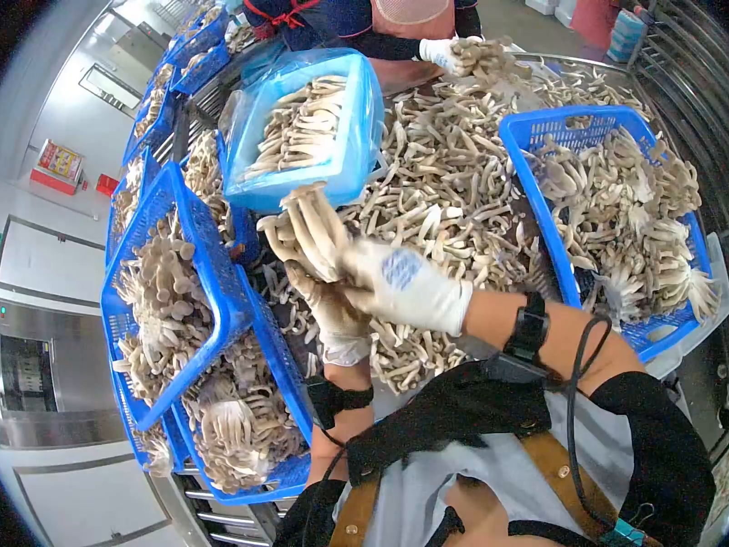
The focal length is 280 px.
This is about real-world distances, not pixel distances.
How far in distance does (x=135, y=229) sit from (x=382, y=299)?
0.72 m

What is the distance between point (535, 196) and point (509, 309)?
0.31 meters

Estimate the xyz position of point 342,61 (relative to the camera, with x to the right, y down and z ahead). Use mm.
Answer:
(-66, -549, 573)

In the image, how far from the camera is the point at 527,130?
0.50 m

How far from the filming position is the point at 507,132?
476 millimetres

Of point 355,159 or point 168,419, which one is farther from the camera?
point 168,419

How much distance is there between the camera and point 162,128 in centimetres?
133.1

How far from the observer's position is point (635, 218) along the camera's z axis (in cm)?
41.3

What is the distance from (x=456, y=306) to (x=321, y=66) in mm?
703

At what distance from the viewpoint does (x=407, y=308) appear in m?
0.27

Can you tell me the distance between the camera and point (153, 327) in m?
0.43

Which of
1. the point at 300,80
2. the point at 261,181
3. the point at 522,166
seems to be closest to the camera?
the point at 522,166

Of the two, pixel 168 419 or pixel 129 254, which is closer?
pixel 129 254

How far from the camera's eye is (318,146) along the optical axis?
52.1cm

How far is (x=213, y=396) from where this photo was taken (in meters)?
0.61

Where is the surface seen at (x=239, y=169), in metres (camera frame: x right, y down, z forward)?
(-0.307, -0.255, 0.604)

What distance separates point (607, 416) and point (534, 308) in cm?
13.7

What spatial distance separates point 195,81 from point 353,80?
5.604 ft

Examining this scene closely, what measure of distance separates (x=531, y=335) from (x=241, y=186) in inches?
23.85

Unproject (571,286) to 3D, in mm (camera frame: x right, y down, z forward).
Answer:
(372, 20, 404)

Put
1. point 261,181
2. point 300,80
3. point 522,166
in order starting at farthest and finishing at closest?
point 300,80, point 261,181, point 522,166

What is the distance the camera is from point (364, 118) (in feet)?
1.89
